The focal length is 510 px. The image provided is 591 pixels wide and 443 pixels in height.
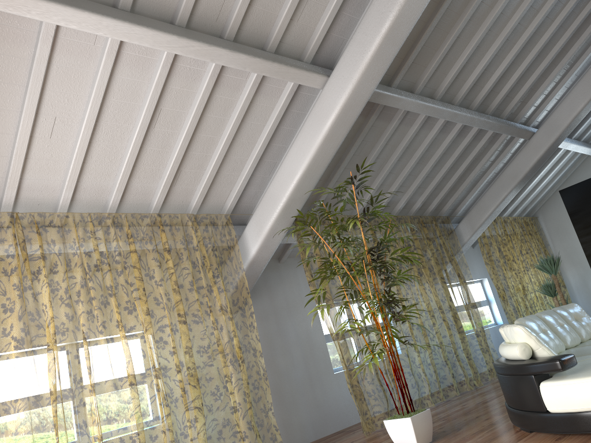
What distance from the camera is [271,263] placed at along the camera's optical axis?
265 inches

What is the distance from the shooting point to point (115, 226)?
10.6 m

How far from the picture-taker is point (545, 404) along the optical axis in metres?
3.53

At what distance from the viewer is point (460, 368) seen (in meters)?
10.0

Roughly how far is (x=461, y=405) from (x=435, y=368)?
282 inches

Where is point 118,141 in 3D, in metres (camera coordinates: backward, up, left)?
(-4.25, 0.66, 1.47)

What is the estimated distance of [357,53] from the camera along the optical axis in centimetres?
432

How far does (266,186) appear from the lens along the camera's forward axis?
5.65m

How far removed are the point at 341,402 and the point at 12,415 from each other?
711 cm

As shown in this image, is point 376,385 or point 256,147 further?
point 376,385

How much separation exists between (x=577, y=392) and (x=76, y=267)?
32.2 feet

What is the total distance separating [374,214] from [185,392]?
6445 millimetres

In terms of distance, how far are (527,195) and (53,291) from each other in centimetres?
973

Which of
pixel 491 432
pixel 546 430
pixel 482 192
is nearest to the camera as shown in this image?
pixel 546 430

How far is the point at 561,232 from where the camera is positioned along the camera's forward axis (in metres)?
10.3

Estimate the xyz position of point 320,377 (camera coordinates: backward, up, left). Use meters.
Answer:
(-6.55, -2.00, -0.31)

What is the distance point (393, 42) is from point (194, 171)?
216cm

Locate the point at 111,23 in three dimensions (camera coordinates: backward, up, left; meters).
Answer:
(-3.28, 1.27, 1.18)

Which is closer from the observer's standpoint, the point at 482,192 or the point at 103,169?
the point at 103,169

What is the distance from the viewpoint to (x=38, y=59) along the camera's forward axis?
3.40 m

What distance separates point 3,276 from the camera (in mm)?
10786

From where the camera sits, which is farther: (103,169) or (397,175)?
(397,175)

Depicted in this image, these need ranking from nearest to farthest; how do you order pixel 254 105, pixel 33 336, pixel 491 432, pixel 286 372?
pixel 491 432
pixel 254 105
pixel 286 372
pixel 33 336
